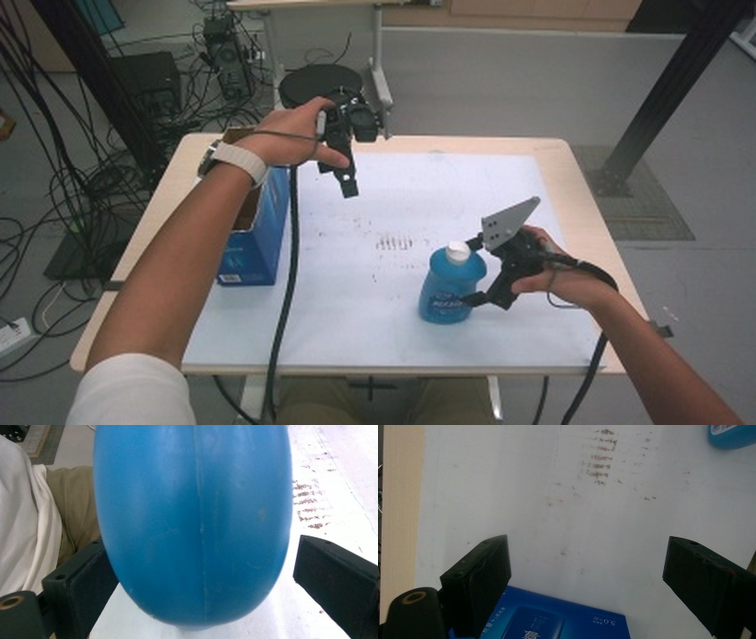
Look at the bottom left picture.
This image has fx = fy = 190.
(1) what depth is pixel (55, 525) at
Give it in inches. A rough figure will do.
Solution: Roughly 12 inches.
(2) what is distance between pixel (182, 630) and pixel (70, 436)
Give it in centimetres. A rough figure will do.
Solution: Roughly 141 centimetres.
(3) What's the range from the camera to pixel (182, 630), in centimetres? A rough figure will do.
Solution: Roughly 18 centimetres.
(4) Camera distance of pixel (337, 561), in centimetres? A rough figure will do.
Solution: Roughly 7 centimetres.
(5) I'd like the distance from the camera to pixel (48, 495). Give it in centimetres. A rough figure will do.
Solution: Roughly 32 centimetres.
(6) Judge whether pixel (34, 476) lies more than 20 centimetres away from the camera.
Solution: Yes.
